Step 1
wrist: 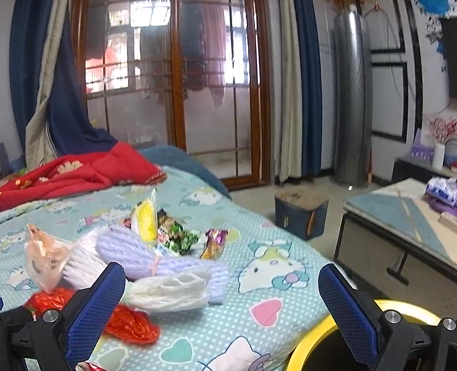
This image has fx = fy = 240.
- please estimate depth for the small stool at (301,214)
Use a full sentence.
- The small stool at (301,214) lies at roughly 1265 mm from the camera.
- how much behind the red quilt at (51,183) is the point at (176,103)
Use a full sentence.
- From the camera, the point at (176,103) is more distant than the red quilt at (51,183) by 1262 mm.
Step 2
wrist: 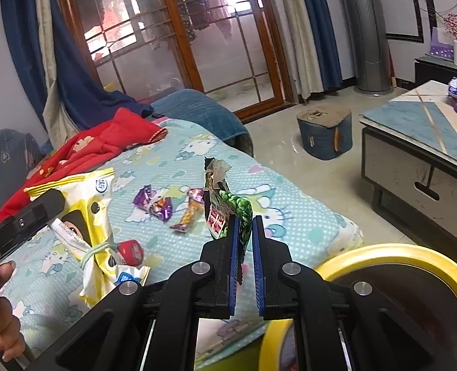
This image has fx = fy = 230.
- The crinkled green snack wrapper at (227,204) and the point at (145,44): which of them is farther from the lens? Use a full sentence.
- Checking the crinkled green snack wrapper at (227,204) against the point at (145,44), the farther from the camera turns out to be the point at (145,44).
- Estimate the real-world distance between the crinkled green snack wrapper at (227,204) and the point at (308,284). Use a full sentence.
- Taking depth into account, the crinkled green snack wrapper at (227,204) and the point at (308,284) are 75 mm apart.
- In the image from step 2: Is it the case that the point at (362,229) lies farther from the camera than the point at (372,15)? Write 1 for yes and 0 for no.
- 0
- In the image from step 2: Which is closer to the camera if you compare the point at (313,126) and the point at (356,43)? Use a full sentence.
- Looking at the point at (313,126) and the point at (356,43), what sits nearer the lens is the point at (313,126).
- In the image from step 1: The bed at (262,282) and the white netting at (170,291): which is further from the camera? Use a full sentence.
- Ranking the bed at (262,282) and the white netting at (170,291) by depth, the farther comes out as the bed.
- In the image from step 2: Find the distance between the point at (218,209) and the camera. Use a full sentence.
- Along the camera's viewing axis, the point at (218,209) is 146 mm out.
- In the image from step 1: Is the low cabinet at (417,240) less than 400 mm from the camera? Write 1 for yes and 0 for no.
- 0
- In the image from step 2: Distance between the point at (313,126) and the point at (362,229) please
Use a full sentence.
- The distance separating the point at (313,126) and the point at (362,229) is roughly 630 mm.
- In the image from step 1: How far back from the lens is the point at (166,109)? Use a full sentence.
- The camera's distance to the point at (166,109) comes out to 1856 mm.
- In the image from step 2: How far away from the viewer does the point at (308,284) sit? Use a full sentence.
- The scene depth at the point at (308,284) is 70 mm.
